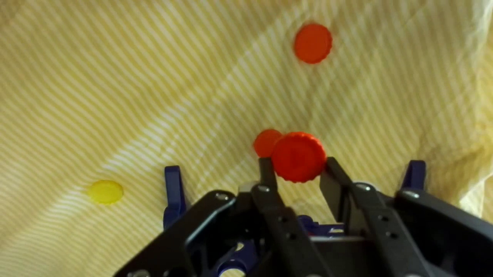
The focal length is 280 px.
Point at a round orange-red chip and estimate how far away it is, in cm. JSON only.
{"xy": [298, 157], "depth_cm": 15.6}
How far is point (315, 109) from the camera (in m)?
0.259
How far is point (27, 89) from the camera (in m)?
0.240
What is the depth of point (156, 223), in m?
0.314
